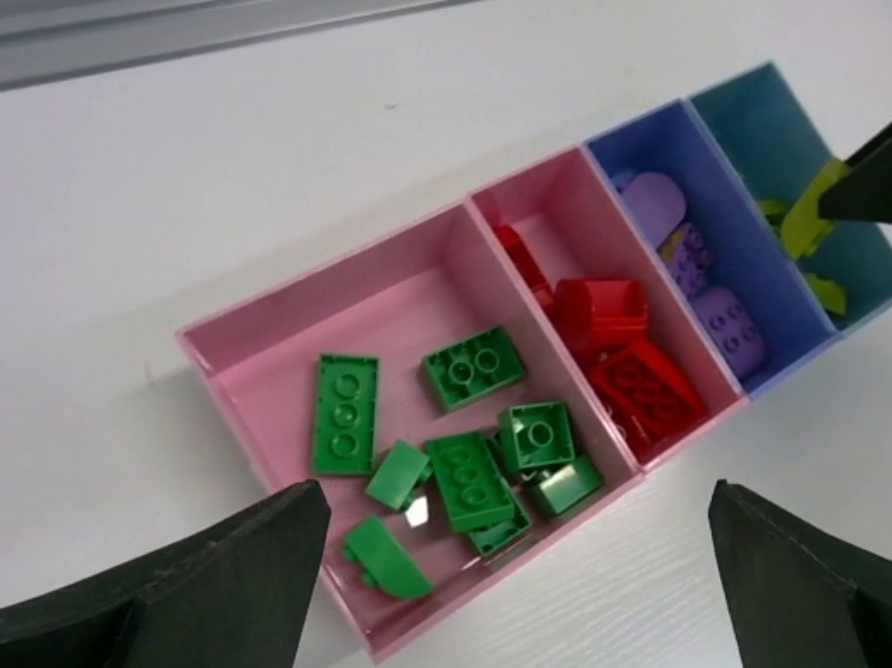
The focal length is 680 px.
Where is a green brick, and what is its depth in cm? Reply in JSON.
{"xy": [342, 450], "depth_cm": 35.3}
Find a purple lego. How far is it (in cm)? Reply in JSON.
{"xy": [736, 335], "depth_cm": 42.0}
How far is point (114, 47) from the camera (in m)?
0.38
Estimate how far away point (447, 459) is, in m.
0.36
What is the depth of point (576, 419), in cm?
35.1
